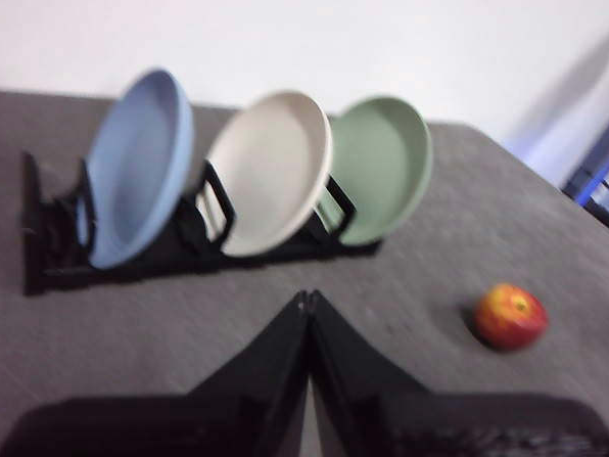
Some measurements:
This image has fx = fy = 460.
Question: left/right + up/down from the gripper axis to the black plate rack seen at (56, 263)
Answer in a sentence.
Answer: The alignment correction needed for the black plate rack seen at (56, 263) in gripper coordinates is 233mm left and 124mm down.

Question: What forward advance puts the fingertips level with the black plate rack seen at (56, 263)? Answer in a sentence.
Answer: Projected onto the approach axis, the distance from the fingertips to the black plate rack seen at (56, 263) comes to 274mm.

